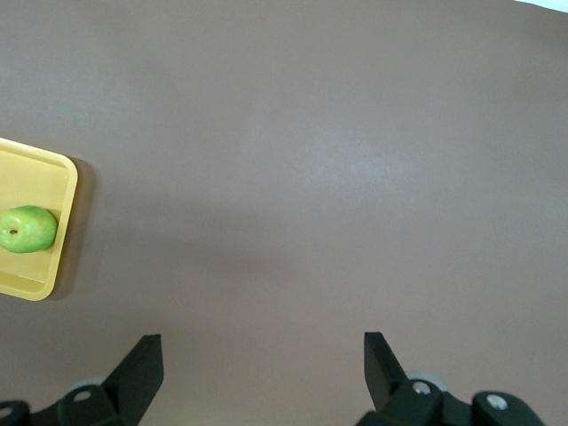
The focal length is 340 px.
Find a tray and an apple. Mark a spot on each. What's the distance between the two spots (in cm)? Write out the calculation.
Tray: pixel (60, 191), depth ≈ 60.4 cm
Apple: pixel (28, 229), depth ≈ 54.4 cm
Difference across the image ≈ 6.6 cm
Depth difference = 60.4 − 54.4 = 6.0 cm
Total distance = √(difference across the image² + depth difference²) = √(6.6² + 6.0²) = 8.9 cm
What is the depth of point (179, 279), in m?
0.620
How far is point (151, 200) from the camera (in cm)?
60.8
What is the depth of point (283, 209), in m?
0.607
